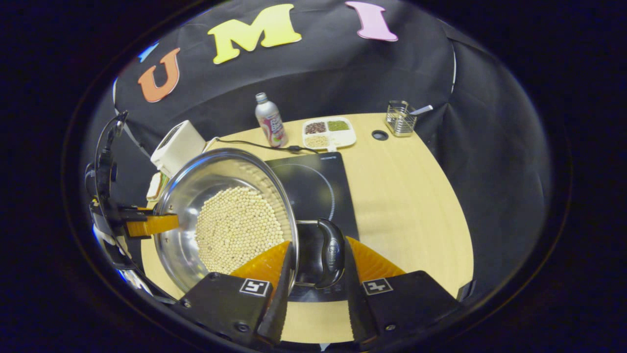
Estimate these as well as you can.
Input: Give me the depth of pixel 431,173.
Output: roughly 13.4in
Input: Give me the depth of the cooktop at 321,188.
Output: roughly 12.4in
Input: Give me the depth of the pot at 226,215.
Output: roughly 8.3in
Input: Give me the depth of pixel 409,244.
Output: roughly 9.9in
